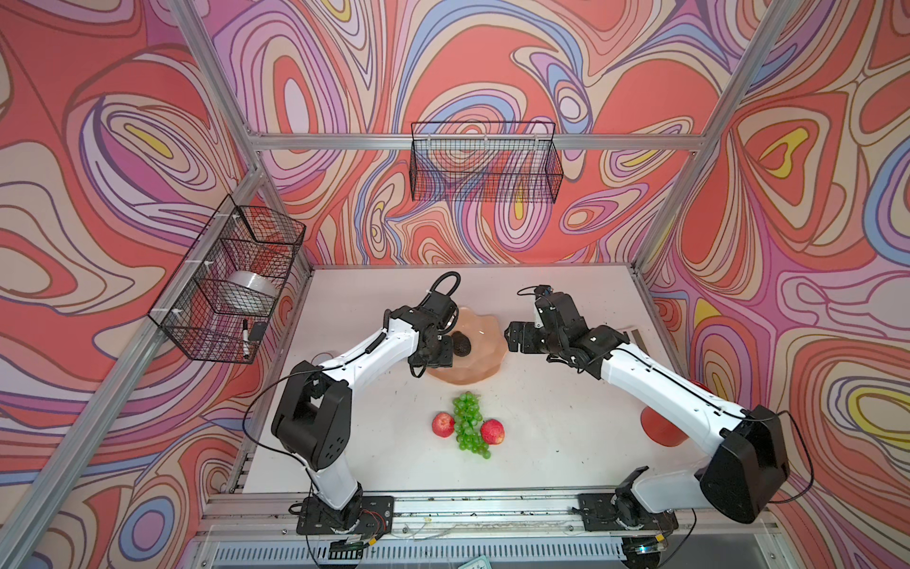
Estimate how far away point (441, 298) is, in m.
0.721
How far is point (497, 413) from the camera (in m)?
0.901
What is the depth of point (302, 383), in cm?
46.5
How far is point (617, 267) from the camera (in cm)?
127.3
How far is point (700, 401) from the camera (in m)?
0.467
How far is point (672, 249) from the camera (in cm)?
110.6
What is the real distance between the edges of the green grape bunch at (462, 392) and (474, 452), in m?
0.139
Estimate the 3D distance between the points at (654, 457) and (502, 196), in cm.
81.5
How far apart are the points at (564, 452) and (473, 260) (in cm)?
70.6
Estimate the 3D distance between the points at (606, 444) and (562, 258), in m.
0.653
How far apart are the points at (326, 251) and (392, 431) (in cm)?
67.9
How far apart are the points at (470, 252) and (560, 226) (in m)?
0.319
